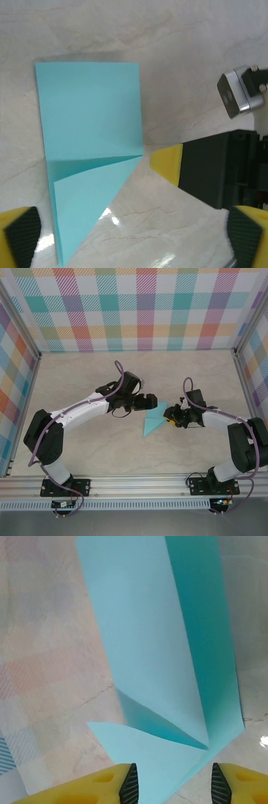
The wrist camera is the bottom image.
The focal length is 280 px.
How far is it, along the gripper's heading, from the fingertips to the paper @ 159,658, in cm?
4.7 cm
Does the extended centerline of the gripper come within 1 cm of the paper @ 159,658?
nope
